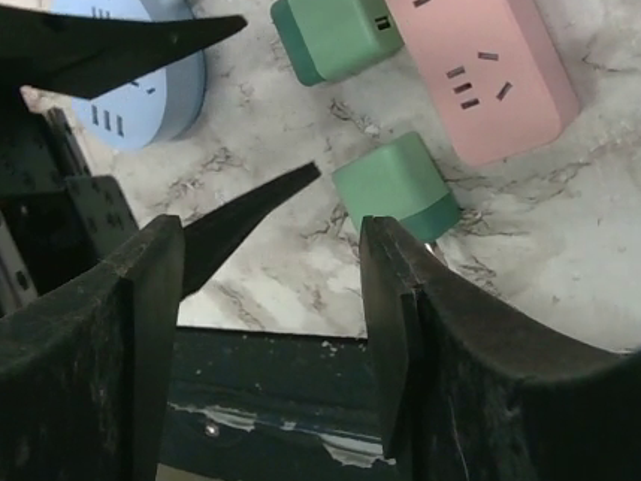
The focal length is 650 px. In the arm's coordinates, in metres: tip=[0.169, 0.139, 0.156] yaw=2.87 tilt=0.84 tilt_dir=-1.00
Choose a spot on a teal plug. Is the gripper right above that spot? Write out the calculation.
Teal plug: at (332, 17)
Spot straight below the gripper: (489, 110)
Error right in the image ≈ -0.071 m
Error up in the image ≈ 0.027 m
Image right, in the arm's axes = (cos(yaw), sin(yaw)) = (cos(2.87), sin(2.87)) = (-0.963, 0.268)
Image up, in the arm's axes = (-sin(yaw), cos(yaw)) = (-0.268, -0.963)
Move = error right · image right + error up · image up = -0.071 · (-0.963, 0.268) + 0.027 · (-0.268, -0.963) = (0.061, -0.045) m
Goal = tip + move = (0.169, 0.139) + (0.061, -0.045) = (0.230, 0.094) m
Length of the move = √(0.061² + (-0.045)²) = 0.076 m
Lined up (within 0.02 m)? 0.076 ≥ 0.02, so no
